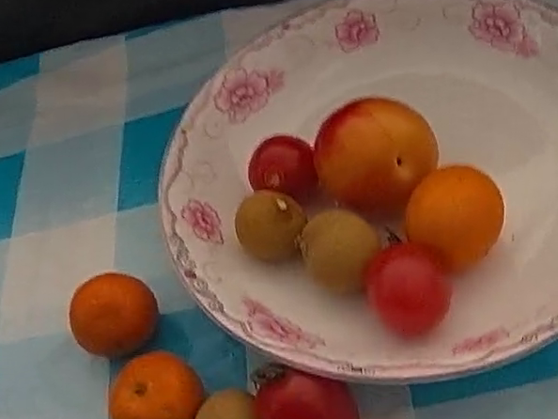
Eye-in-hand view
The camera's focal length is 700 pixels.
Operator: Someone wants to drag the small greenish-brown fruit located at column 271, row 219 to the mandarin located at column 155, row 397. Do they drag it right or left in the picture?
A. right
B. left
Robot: B
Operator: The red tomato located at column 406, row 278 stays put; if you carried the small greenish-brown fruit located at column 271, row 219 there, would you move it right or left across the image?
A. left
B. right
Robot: B
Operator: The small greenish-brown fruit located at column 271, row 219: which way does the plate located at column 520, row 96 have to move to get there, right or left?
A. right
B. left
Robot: B
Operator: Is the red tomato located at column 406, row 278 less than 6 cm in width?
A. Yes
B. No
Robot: A
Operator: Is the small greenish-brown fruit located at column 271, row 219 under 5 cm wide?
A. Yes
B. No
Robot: A
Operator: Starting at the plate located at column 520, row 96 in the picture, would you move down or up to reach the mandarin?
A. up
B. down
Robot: B
